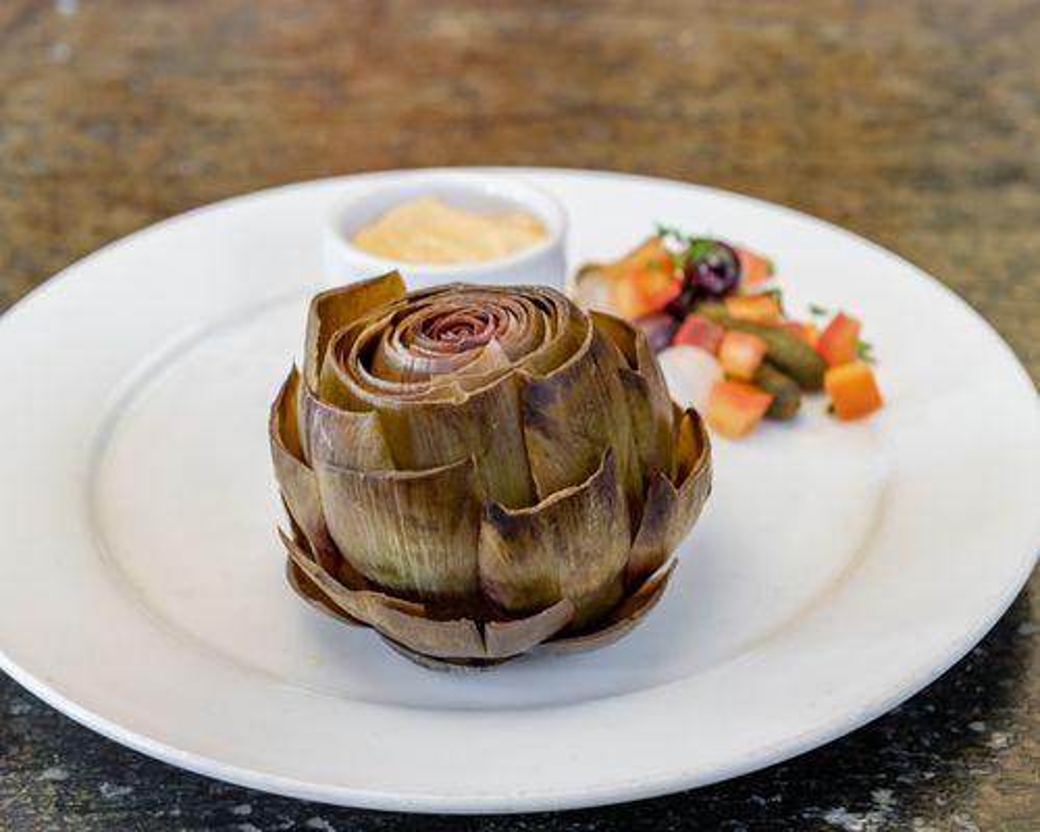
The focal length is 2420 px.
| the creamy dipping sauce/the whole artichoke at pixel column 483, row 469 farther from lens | the creamy dipping sauce |
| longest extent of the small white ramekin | 71mm |
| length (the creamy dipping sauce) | 56mm |
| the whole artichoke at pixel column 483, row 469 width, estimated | 96mm |
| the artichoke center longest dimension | 19mm |
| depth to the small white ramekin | 732mm |
